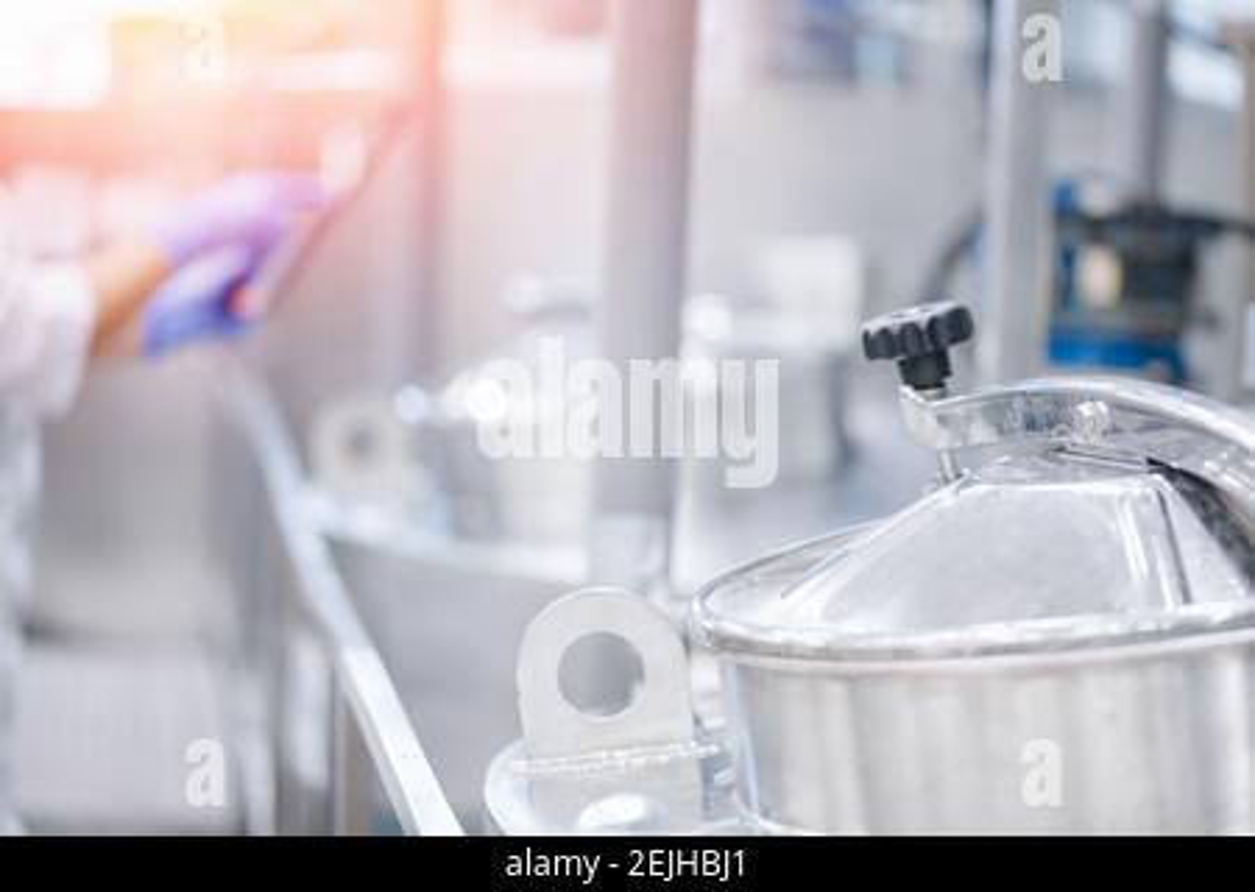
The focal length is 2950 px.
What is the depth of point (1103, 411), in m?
1.365
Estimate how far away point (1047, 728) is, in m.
1.275
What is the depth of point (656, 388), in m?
1.921
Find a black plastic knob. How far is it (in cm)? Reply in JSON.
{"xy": [918, 341], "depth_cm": 140.1}
